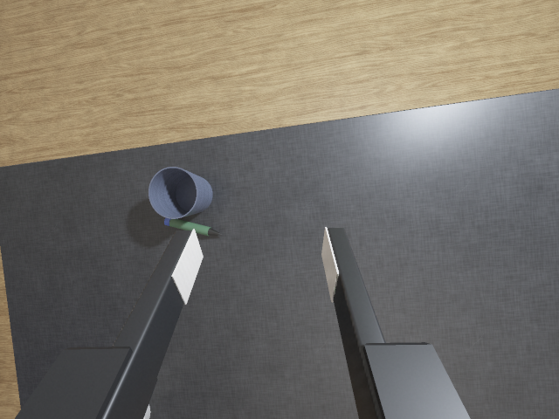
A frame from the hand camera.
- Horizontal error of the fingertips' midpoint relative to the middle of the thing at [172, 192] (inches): 7.9
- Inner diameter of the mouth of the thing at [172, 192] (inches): 3.3
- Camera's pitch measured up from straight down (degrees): 6
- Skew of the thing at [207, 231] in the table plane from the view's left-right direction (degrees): 13
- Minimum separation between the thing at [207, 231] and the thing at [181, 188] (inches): 0.7
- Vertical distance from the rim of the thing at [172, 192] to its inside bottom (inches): 2.7
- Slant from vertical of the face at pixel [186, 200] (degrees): 90
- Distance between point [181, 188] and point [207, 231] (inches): 4.0
